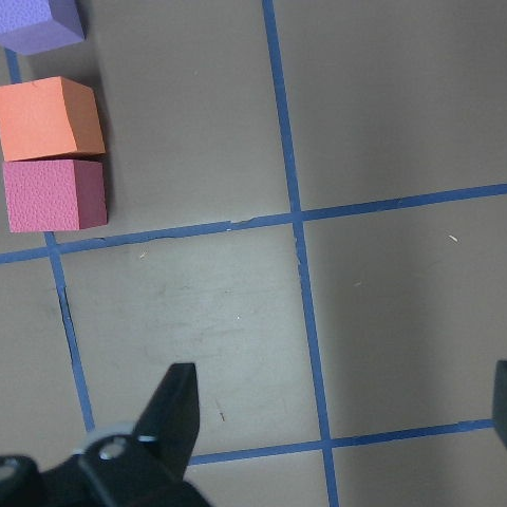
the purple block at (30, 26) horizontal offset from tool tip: left: 242 millimeters
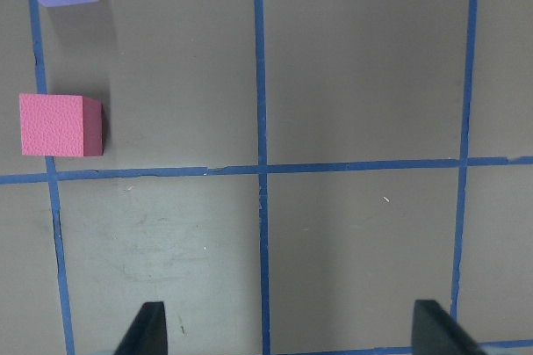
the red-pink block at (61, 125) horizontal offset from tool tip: left: 209 millimeters
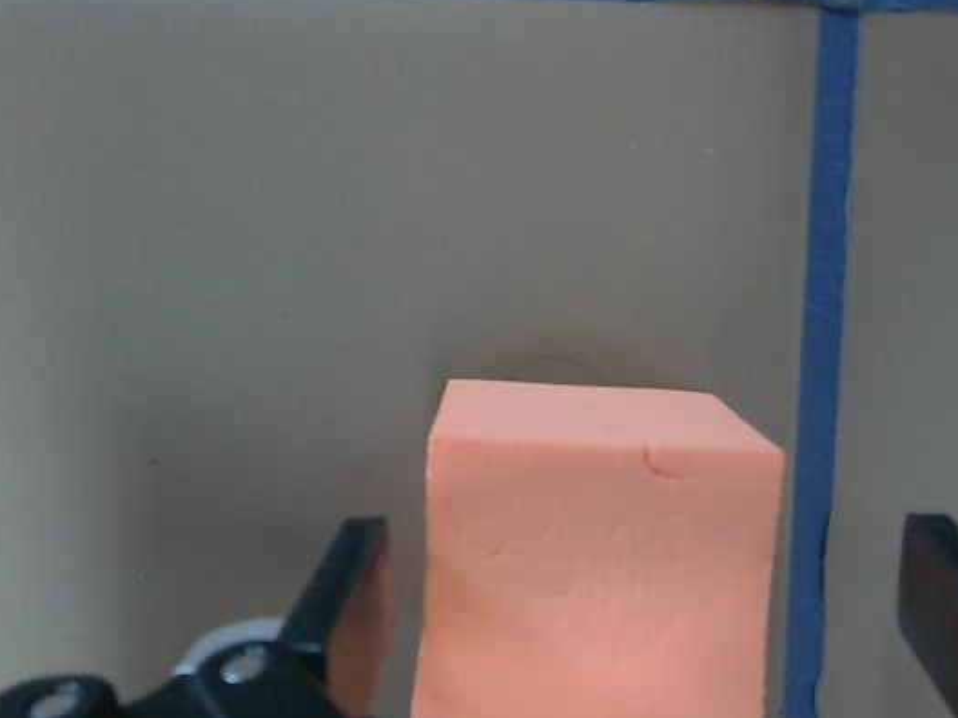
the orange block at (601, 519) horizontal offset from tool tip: left: 8 millimeters
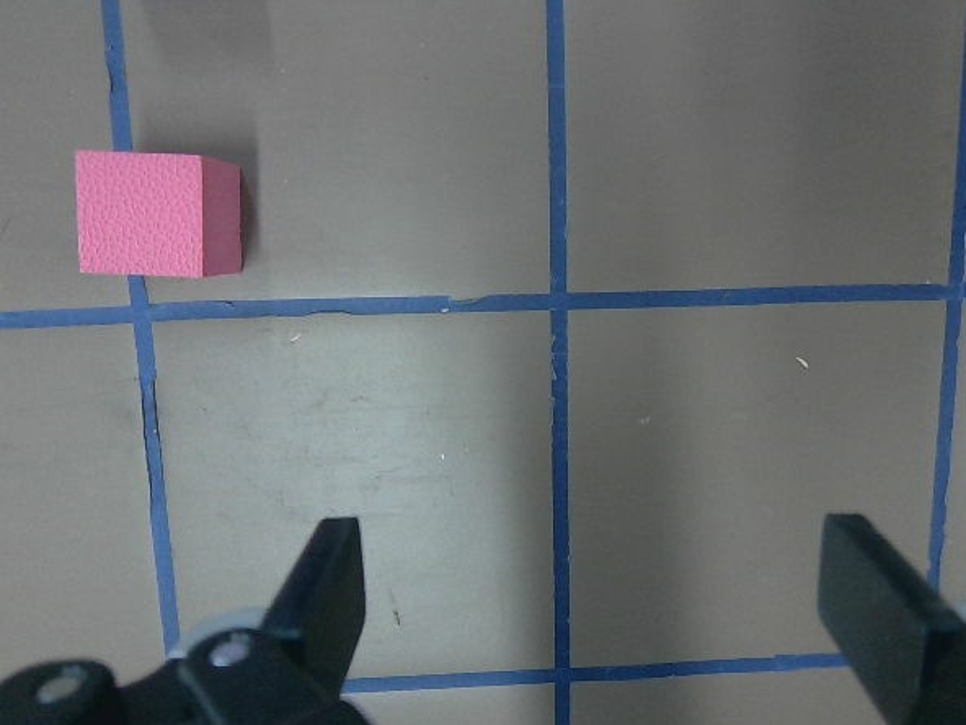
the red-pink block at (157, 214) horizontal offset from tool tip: left: 201 millimeters
